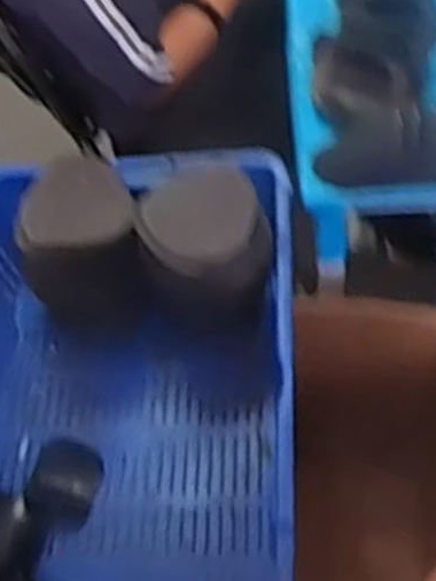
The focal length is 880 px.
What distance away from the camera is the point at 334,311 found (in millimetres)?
1338

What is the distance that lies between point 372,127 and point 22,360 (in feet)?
1.95

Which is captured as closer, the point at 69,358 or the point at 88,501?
the point at 88,501

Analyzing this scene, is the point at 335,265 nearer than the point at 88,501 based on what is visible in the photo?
No

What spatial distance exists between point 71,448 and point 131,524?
164 millimetres

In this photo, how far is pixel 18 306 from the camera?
129.4 cm

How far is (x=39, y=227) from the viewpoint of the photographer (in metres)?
1.14

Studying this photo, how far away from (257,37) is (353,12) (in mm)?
198

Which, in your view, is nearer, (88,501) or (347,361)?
(88,501)

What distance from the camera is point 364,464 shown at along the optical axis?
51.92 inches

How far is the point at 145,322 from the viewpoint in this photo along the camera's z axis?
4.240ft

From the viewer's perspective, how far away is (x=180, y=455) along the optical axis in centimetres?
118.2

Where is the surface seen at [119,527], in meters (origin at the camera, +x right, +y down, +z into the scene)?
(-0.123, 0.299, 1.139)

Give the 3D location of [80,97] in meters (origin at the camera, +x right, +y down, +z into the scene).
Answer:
(-0.240, -0.338, 1.522)

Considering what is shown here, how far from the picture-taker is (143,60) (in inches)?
53.43

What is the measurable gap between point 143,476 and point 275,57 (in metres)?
0.73

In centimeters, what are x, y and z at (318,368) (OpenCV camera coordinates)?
(15.4, 11.9, 135.2)

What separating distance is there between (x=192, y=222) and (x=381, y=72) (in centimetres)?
36.5

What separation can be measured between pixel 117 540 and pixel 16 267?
426 mm

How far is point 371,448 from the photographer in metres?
1.31

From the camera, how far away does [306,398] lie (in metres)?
1.36
